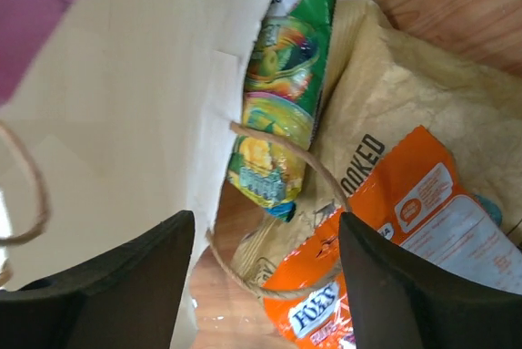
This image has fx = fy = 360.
The green packet at <286, 72> is where the orange packet at <413, 200> has to end up. Which way does it move, left or right?
Left.

If someone slid the orange packet at <413, 200> over to the green packet at <286, 72>, would it travel up or down in the frame?
Up.

